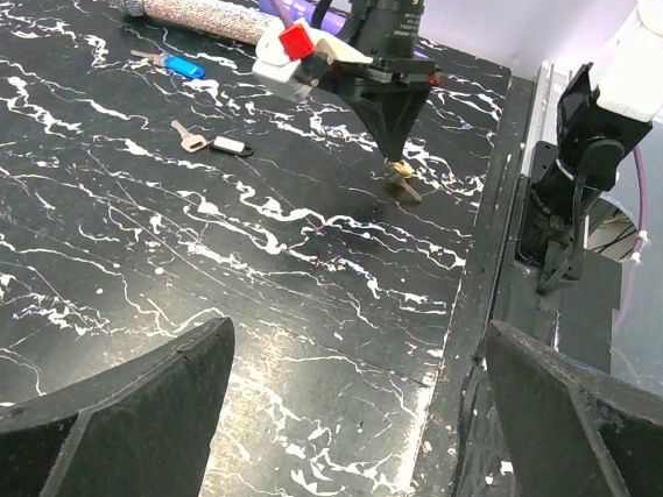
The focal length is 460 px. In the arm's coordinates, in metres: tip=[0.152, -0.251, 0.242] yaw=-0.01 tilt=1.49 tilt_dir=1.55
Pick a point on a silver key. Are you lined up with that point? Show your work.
Silver key: pixel (192, 142)
Where the gripper would land if lowered vertically: (311, 475)
Offset right in the image: about -0.149 m
Offset up in the image: about 0.321 m
Image right, in the arm's axes = (cos(yaw), sin(yaw)) = (cos(-0.01), sin(-0.01)) = (1.000, -0.010)
Image up, in the arm's axes = (-sin(yaw), cos(yaw)) = (0.010, 1.000)
Move = offset right * image right + offset up * image up = -0.149 * (1.000, -0.010) + 0.321 * (0.010, 1.000) = (-0.146, 0.322) m
New position = tip + move = (0.152, -0.251) + (-0.146, 0.322) = (0.006, 0.071) m
Length of the move = sqrt((-0.146)^2 + 0.322^2) = 0.354 m
Lined up (within 0.02 m)? 0.354 >= 0.02, so no
